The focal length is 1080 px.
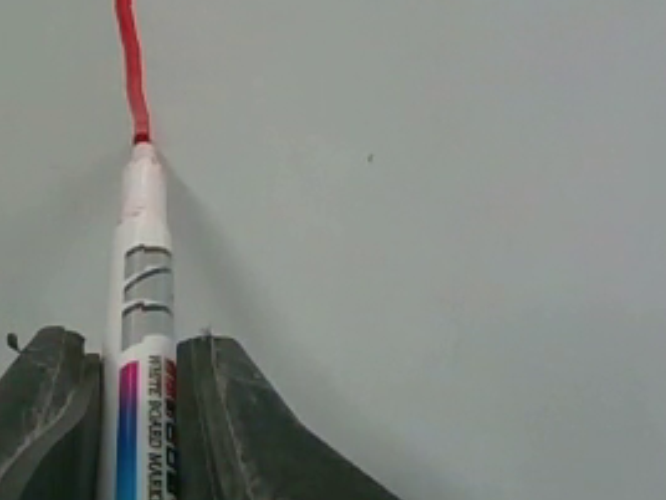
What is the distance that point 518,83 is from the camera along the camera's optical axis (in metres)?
0.19

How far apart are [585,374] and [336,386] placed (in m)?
0.05

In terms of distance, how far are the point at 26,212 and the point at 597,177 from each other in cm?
10.7

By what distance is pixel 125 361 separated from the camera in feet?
0.46

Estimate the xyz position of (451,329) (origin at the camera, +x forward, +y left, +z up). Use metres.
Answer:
(0.211, -0.021, -0.015)

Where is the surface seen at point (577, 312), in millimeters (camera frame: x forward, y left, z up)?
(208, -44, -11)

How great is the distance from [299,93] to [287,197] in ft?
0.07

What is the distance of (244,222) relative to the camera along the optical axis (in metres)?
0.21

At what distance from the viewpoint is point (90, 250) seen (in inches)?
8.30

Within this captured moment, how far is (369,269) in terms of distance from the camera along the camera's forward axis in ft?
0.68

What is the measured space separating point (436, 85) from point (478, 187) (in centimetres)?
2.1

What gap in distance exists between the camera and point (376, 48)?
0.619ft

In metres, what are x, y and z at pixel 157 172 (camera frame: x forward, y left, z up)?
(0.191, 0.032, 0.014)

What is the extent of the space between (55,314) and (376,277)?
0.217 feet

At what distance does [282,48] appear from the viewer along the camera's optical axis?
19.0 centimetres

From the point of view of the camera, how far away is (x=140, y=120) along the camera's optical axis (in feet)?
0.65

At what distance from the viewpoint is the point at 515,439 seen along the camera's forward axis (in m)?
0.22
